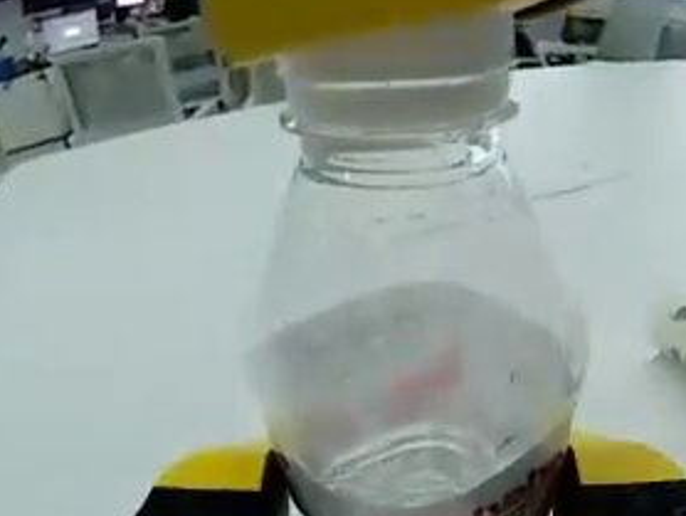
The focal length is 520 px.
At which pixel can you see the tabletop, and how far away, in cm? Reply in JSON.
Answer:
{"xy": [57, 329], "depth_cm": 33.8}

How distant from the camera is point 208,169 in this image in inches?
24.59

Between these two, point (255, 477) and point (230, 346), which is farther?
point (230, 346)

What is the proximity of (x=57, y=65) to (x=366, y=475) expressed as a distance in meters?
1.962

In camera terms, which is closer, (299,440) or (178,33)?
(299,440)

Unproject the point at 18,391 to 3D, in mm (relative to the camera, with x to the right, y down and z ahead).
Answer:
(-209, 87, 280)

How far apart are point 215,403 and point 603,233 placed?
12.29 inches

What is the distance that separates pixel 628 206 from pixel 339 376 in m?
0.432

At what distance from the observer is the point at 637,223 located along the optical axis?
0.384m

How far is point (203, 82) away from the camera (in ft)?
9.289

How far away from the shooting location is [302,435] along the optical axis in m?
0.082

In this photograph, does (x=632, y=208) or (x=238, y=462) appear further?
(x=632, y=208)

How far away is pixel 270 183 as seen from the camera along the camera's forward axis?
54.9 cm

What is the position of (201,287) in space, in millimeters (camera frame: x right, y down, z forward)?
(-105, 23, 375)

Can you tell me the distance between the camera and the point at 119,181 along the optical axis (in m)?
0.626

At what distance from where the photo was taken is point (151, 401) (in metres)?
0.270

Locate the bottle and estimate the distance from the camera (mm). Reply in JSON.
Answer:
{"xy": [415, 378], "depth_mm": 71}

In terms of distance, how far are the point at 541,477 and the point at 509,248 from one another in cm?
4.5

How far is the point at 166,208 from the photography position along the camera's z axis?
1.706ft
